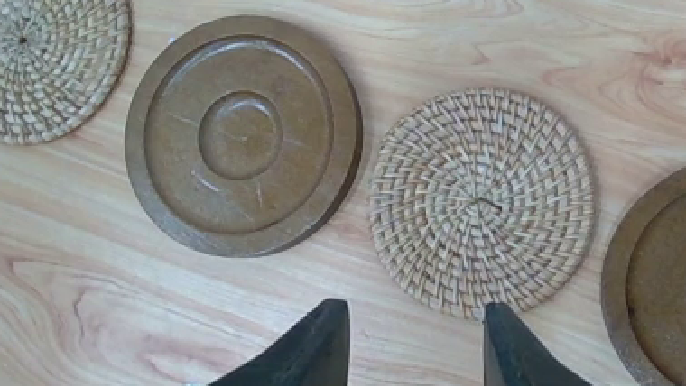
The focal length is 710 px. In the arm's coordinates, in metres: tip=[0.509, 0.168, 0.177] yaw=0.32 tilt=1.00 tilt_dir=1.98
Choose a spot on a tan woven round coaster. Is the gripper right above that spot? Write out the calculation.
Tan woven round coaster: pixel (35, 26)
Spot straight below the gripper: (477, 320)
Gap right in the picture ~ -0.214 m
Gap up in the picture ~ 0.142 m
Picture right, in the arm's axes = (cos(yaw), sin(yaw)) = (cos(0.32), sin(0.32)) = (0.949, 0.315)
Picture up, in the arm's axes = (-sin(yaw), cos(yaw)) = (-0.315, 0.949)
Move = gap right * picture right + gap up * picture up = -0.214 * (0.949, 0.315) + 0.142 * (-0.315, 0.949) = (-0.248, 0.067) m
New position = tip + move = (0.509, 0.168) + (-0.248, 0.067) = (0.261, 0.235) m
Distance to move = sqrt((-0.248)**2 + 0.067**2) = 0.257 m
Lined up (within 0.02 m)? 0.257 >= 0.02, so no
